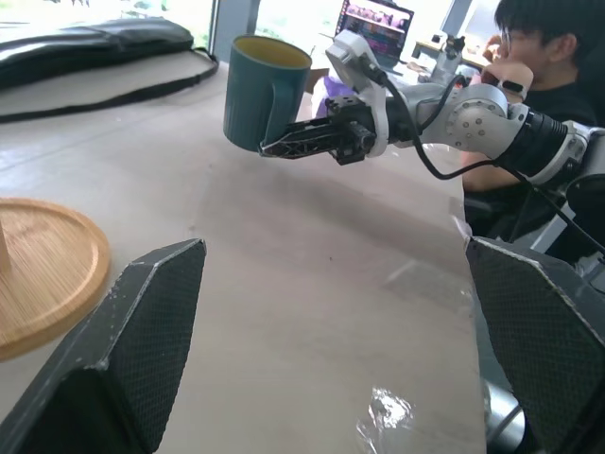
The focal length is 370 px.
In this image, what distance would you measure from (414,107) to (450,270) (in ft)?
0.503

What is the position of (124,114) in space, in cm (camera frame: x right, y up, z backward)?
(-20.6, 13.1, -42.9)

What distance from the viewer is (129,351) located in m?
0.061

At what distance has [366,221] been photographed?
36.7cm

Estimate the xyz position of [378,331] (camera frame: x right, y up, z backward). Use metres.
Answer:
(0.052, -0.070, -0.252)

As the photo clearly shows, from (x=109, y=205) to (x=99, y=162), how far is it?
7.3 centimetres

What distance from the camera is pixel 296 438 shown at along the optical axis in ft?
0.584

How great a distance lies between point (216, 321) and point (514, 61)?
0.887 meters

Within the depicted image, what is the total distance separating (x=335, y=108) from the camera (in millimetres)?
337

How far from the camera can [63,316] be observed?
189mm

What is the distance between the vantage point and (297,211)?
1.154ft

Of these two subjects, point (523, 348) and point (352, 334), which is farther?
point (352, 334)

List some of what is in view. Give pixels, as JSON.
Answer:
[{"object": "person", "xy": [530, 66]}]

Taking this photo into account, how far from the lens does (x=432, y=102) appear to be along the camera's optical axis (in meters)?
0.343

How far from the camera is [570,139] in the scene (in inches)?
12.97

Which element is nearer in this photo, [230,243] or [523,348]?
[523,348]

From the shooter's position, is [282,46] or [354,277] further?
[282,46]

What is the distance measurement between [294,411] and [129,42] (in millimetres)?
519
